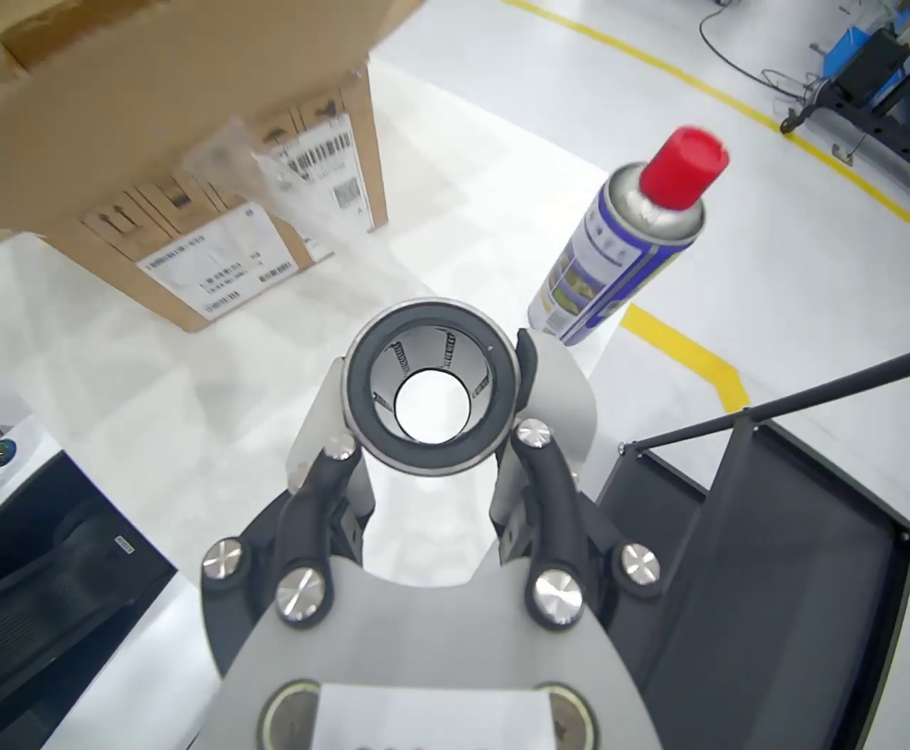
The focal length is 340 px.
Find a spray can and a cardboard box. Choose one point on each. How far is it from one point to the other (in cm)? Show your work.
Spray can: pixel (645, 214), depth: about 18.1 cm
Cardboard box: pixel (99, 128), depth: about 14.1 cm
Difference in the image plane: about 27.2 cm
Depth difference = 18.1 - 14.1 = 4.0 cm
Straight-line distance = sqrt(difference in the image plane^2 + depth difference^2) = sqrt(27.2^2 + 4.0^2) = 27.5 cm
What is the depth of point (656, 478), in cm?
79.9
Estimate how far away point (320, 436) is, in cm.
9.3
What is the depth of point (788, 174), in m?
1.374
